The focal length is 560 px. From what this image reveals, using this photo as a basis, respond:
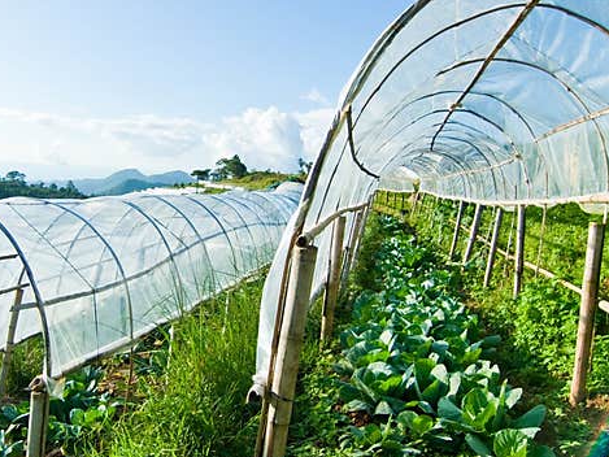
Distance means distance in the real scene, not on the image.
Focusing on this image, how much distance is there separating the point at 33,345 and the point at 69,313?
2.48 meters

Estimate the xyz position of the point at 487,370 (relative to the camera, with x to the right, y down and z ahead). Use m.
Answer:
(1.25, 1.00, 4.15)

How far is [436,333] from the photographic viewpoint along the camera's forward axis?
5368 millimetres

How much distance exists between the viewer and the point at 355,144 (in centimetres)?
481

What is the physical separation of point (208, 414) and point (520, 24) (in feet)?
12.7

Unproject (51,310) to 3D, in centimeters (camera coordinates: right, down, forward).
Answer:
(-212, 69, 440)

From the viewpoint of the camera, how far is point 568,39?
17.2 feet

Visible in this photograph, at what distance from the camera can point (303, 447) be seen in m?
3.49

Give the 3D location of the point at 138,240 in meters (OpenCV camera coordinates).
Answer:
(-2.00, 0.15, 6.50)

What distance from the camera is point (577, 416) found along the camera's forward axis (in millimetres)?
4275

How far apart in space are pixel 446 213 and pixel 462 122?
276 inches

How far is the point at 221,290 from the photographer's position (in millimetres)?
7845

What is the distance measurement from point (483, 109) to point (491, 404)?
198 inches

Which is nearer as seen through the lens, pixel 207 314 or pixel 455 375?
pixel 455 375

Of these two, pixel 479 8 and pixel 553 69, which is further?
pixel 553 69

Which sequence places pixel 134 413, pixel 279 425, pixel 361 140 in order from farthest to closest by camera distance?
pixel 361 140 → pixel 134 413 → pixel 279 425

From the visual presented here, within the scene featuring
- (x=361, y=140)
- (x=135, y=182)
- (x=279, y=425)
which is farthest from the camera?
(x=135, y=182)

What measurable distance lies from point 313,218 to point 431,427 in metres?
1.58

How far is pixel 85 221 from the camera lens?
5.82 metres

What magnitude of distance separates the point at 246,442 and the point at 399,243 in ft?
36.4

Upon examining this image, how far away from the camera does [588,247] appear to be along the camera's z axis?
186 inches

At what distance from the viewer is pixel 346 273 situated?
870 cm
